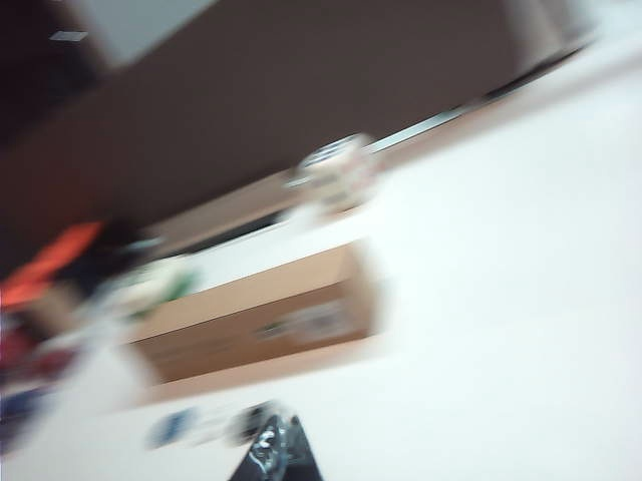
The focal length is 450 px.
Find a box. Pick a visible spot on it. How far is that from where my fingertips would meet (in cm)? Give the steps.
Where the fingertips would meet: pixel (284, 416), depth: about 9.6 cm
Box: pixel (311, 303), depth: about 41.8 cm
Forward = object depth - fingertip depth = 41.8 - 9.6 = 32.2 cm
Right of the fingertips: about -0.5 cm
Down from the fingertips: about 2.2 cm
Total distance = sqrt(forward^2 + right^2 + down^2) = sqrt(32.2^2 + (-0.5)^2 + 2.2^2) = 32.3 cm
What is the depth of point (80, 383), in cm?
65.3
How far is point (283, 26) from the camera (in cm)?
70.5
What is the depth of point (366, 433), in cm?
33.9
